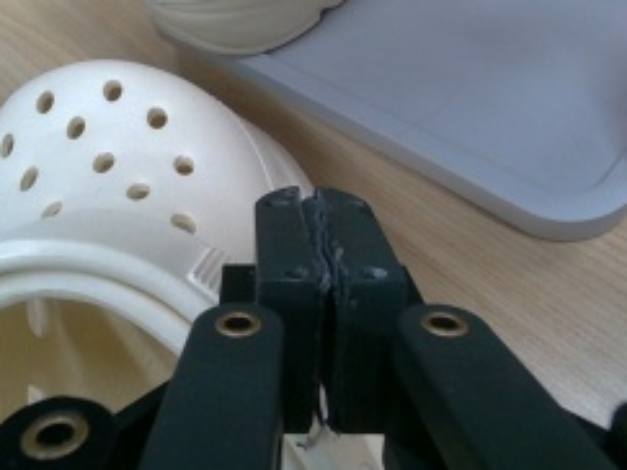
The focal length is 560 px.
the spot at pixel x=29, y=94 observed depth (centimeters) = 17.9
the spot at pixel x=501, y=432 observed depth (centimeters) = 5.6
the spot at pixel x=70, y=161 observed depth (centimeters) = 15.9
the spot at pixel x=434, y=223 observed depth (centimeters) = 19.6
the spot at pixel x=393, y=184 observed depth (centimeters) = 20.7
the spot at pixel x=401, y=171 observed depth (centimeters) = 20.9
